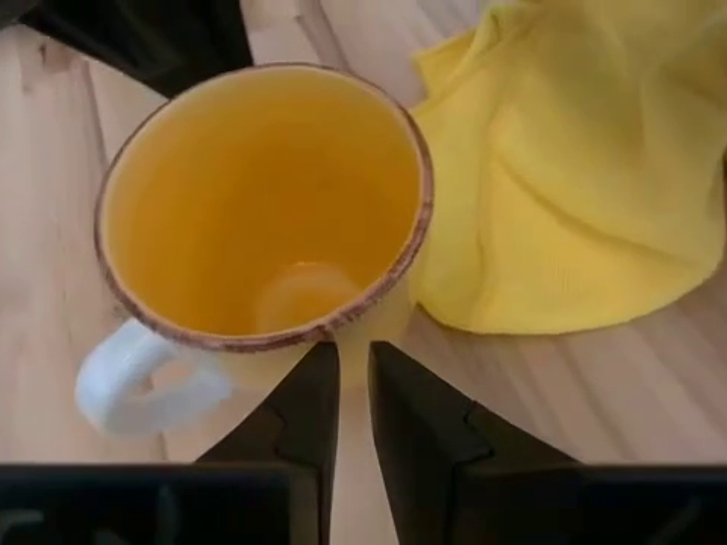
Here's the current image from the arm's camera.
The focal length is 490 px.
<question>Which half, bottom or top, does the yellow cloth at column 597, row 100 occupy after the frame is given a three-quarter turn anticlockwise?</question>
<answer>bottom</answer>
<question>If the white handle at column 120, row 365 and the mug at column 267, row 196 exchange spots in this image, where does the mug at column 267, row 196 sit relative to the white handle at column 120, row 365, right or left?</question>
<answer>left</answer>
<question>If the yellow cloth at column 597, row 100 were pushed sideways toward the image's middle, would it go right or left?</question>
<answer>left</answer>
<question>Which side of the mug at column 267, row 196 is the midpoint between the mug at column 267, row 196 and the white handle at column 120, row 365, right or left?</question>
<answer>left</answer>
